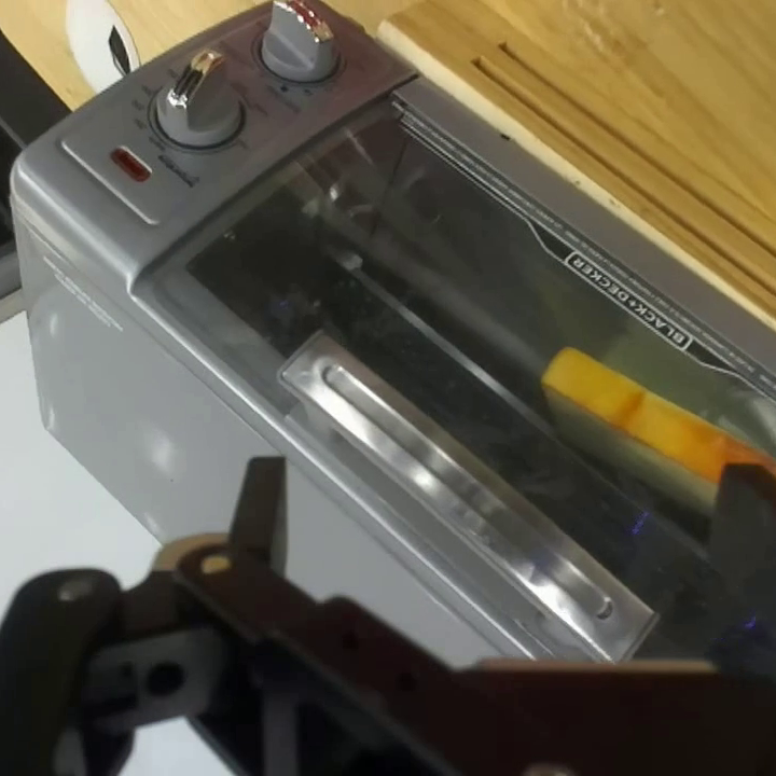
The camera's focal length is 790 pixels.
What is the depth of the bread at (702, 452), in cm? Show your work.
True size ≈ 3.2 cm
Opposite edges: (676, 499), (717, 426)
Size in pixels = √((717 - 676)² + (499 - 426)²) = 84 px
Depth = focal length · true size / size in pixels = 790 · 3.2 / 84 = 30.1 cm
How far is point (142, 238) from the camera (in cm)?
29.7
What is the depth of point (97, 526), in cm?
58.7
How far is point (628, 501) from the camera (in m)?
0.31
